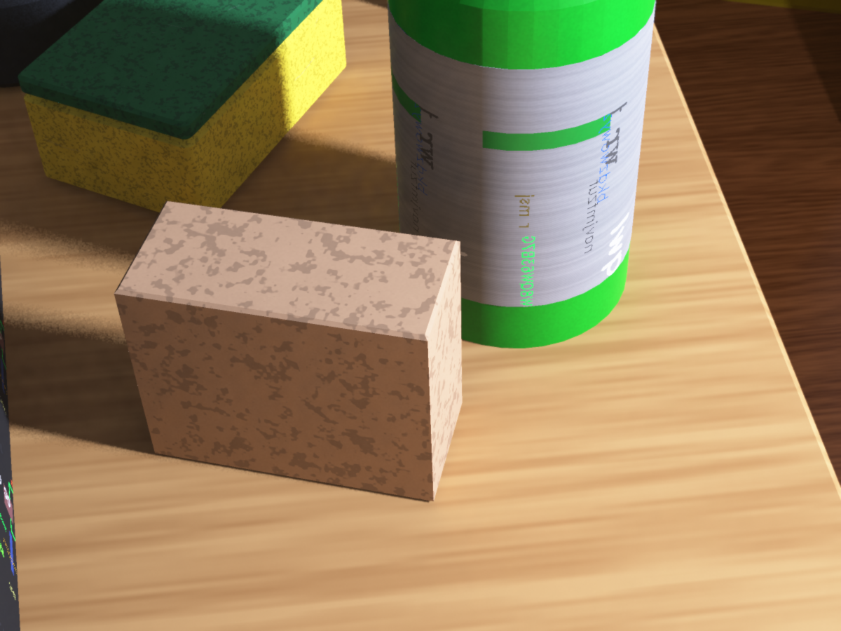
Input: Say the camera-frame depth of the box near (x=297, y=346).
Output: Depth: 29.3 centimeters.
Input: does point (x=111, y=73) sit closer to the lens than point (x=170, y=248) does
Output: Nope
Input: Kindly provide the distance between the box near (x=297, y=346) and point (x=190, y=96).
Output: Close to 11.0 centimeters.
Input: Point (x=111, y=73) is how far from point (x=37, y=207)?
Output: Close to 4.7 centimeters.
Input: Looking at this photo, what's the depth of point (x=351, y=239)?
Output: Looks like 30.4 centimeters.
